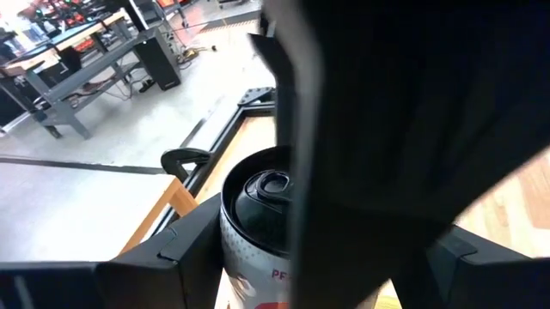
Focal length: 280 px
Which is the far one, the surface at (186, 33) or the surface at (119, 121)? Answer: The surface at (186, 33) sits farther back.
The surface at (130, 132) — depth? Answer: 2.74 m.
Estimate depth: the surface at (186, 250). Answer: Close to 0.06 m.
